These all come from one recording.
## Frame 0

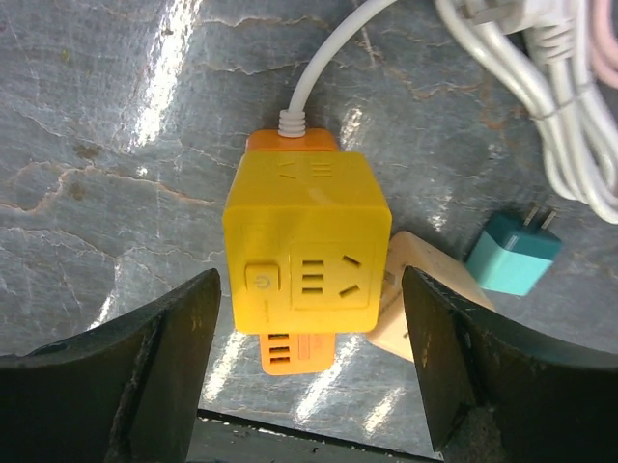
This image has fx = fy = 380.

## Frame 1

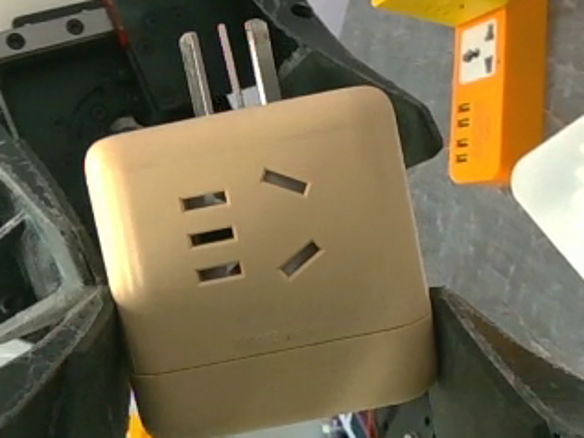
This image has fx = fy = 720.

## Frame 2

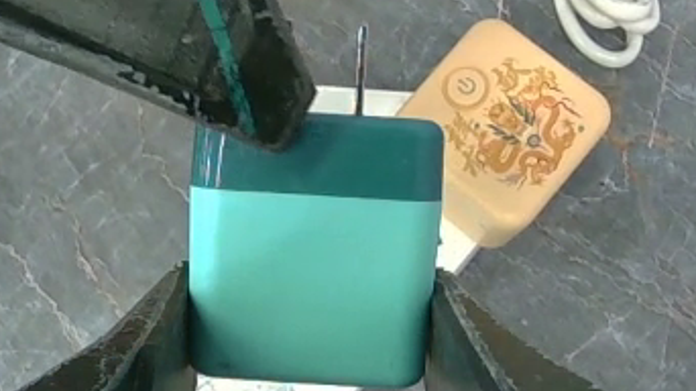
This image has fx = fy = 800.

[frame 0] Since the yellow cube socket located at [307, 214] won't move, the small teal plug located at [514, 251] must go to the left in the image to meet it.
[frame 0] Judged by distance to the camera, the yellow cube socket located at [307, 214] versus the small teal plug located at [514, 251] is closer.
